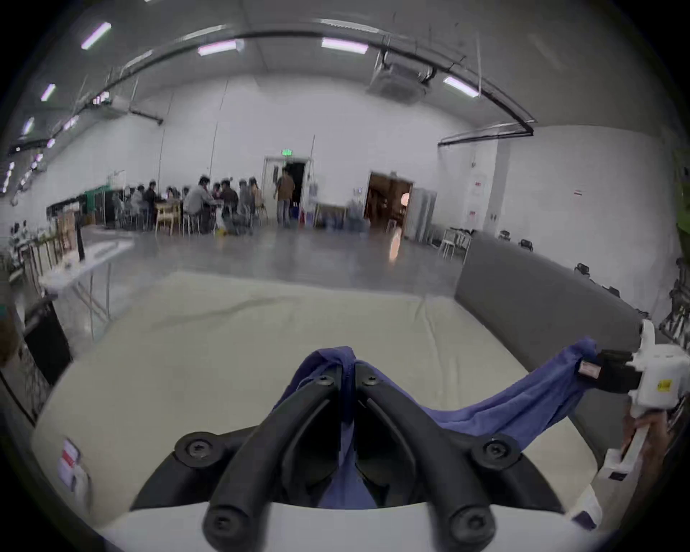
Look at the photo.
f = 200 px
Query: Seen from the camera, which is farther off, point [458, 396] or point [394, 236]?
Result: point [394, 236]
Query: Checking: how far is point [228, 407] from my camera right now (m)?
Result: 0.43
Query: Estimate depth: point [510, 212]. Measure in m.
Result: 5.49
